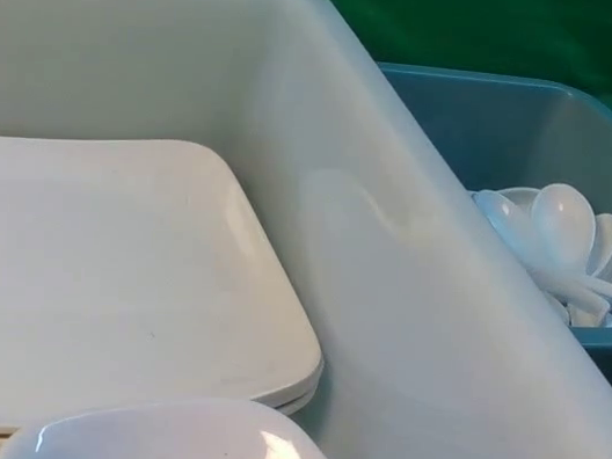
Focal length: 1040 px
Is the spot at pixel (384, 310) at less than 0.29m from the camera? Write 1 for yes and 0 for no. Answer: 0
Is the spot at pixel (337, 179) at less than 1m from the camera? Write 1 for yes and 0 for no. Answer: 1
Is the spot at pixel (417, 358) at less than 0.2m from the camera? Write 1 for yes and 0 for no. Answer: 0
